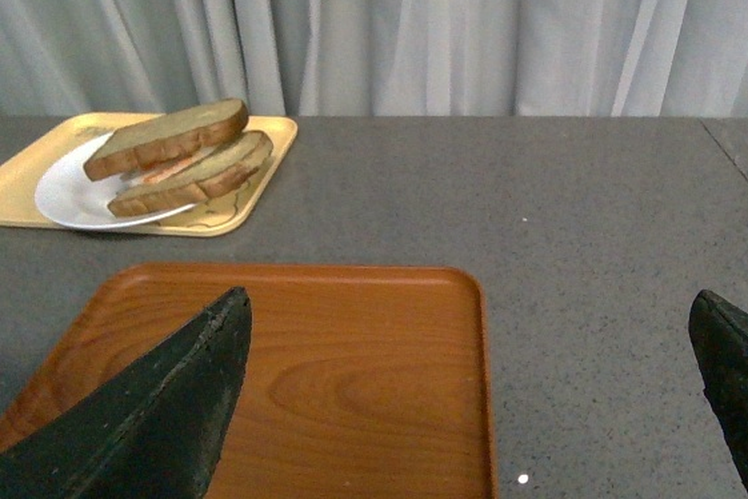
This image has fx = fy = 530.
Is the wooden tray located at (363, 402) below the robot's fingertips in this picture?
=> Yes.
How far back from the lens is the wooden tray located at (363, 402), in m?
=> 0.347 m.
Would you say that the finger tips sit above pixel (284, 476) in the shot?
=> Yes.
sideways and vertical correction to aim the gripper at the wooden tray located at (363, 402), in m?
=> Left 0.050 m and down 0.227 m.
